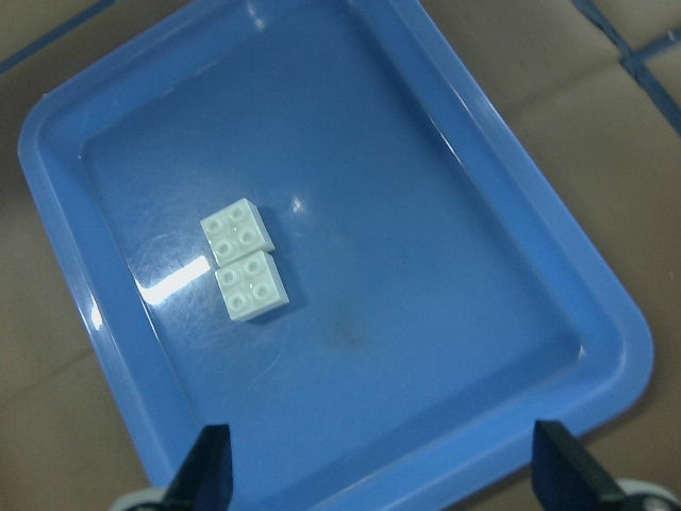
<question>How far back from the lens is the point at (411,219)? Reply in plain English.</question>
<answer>The image puts the point at (411,219) at a depth of 29.8 cm.</answer>
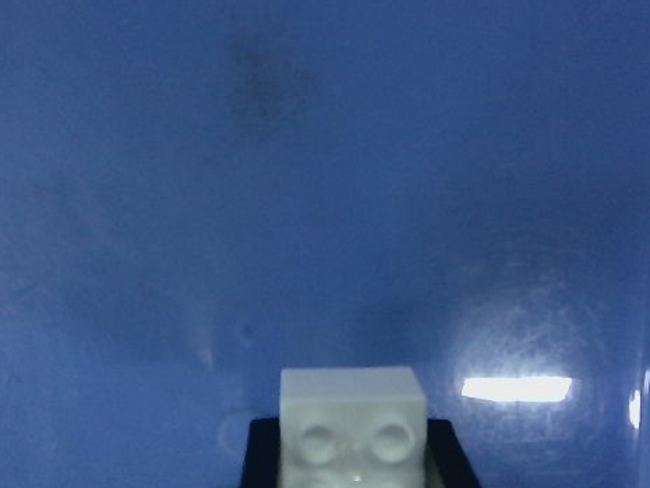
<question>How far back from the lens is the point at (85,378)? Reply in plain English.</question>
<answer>The image puts the point at (85,378) at a depth of 17.9 cm.</answer>
